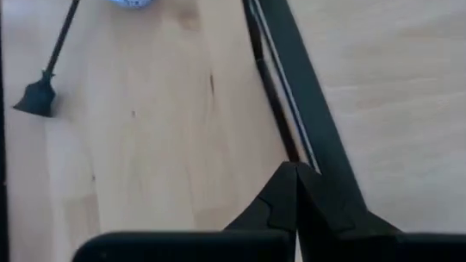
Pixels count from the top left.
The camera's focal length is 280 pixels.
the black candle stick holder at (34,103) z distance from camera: 27.5 cm
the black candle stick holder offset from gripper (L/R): left: 24.5 cm
